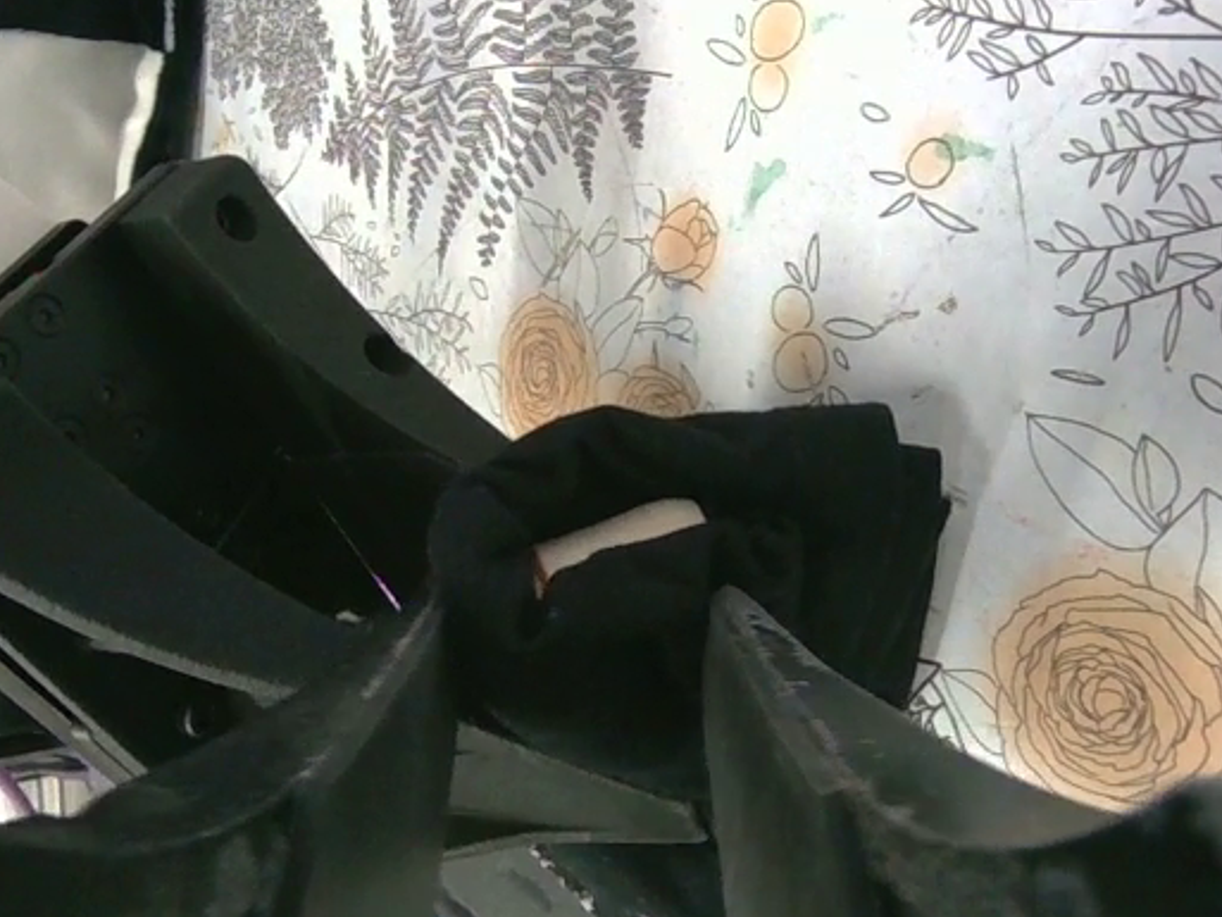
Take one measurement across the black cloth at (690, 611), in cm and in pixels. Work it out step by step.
True size: about 5.5 cm
Edge pixels: (688, 417), (692, 798)
Size in the image = sqrt((692 - 688)^2 + (798 - 417)^2) = 381 px
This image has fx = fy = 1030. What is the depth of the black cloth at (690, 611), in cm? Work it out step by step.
Distance = focal length * true size / size in the image = 1030 * 5.5 / 381 = 14.9 cm
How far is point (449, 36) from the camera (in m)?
0.271
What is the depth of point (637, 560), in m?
0.136
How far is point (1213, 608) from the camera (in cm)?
14.0
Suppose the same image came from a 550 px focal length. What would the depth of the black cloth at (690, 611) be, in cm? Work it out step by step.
Distance = focal length * true size / size in the image = 550 * 5.5 / 381 = 7.9 cm
